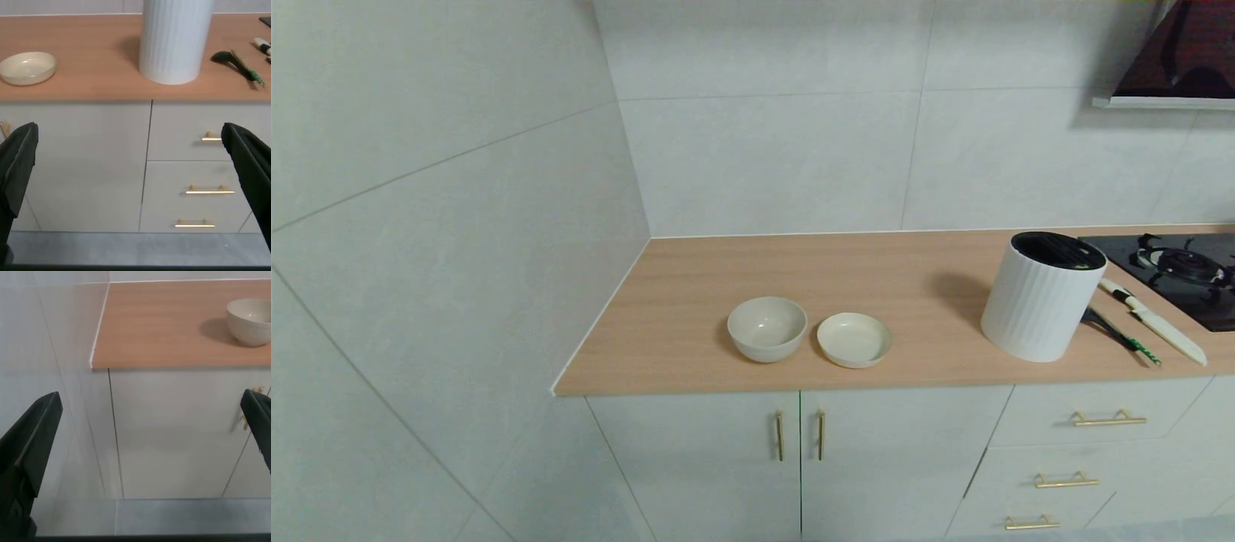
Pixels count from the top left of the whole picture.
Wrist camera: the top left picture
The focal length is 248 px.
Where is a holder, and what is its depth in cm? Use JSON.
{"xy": [174, 39], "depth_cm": 45.8}
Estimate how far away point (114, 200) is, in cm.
79.9
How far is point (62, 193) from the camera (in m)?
0.778
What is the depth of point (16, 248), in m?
1.018
